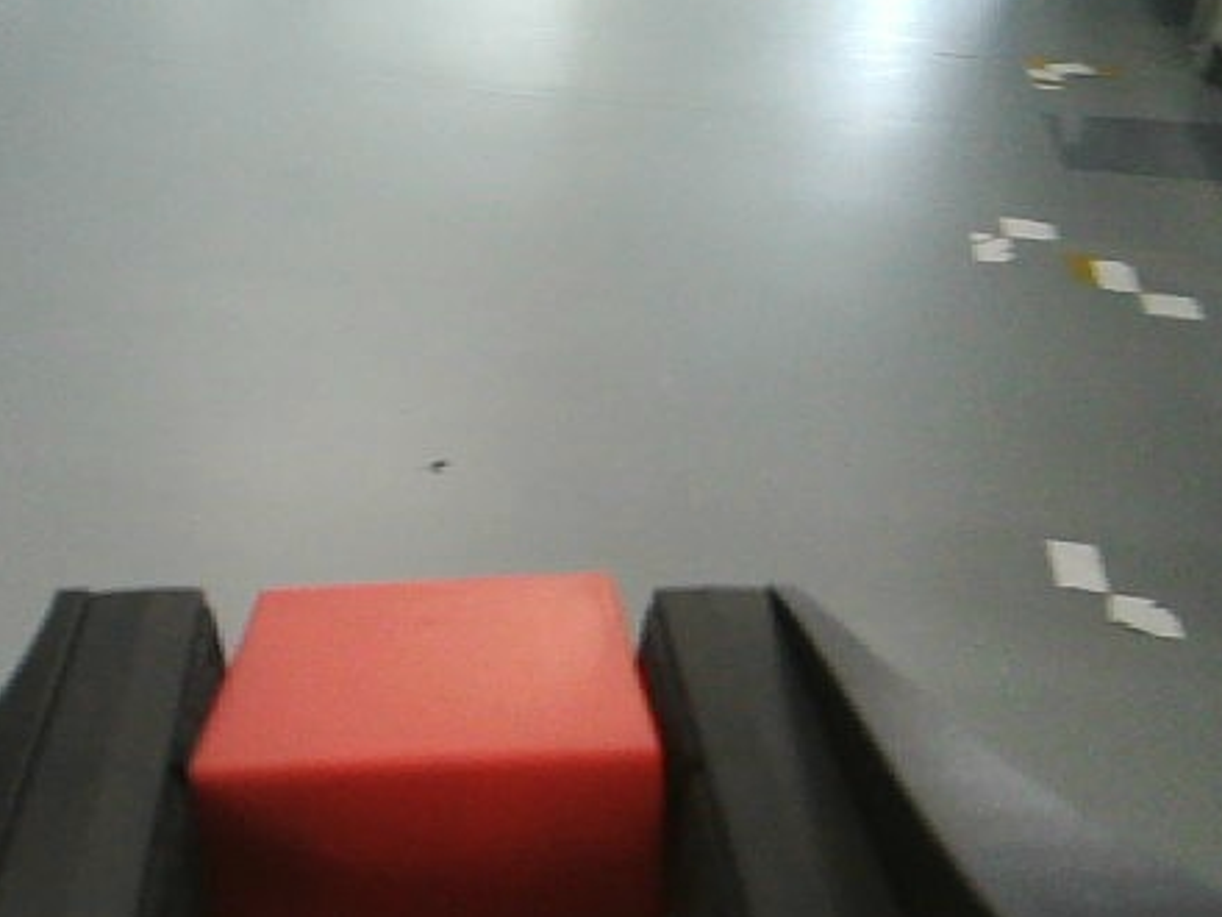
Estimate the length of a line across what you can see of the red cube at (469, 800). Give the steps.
Real size ≈ 3.3 cm
Edges: (198, 803), (662, 798)
Size in the image = sqrt((662 - 198)^2 + (803 - 798)^2) = 464 px
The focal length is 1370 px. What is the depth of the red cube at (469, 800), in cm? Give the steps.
Distance = focal length * real size / size in the image = 1370 * 3.3 / 464 = 9.7 cm
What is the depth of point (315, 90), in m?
2.308
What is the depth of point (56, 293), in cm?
186.0
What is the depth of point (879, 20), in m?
2.511
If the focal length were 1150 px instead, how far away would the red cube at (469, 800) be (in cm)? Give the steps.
Distance = focal length * real size / size in the image = 1150 * 3.3 / 464 = 8.2 cm
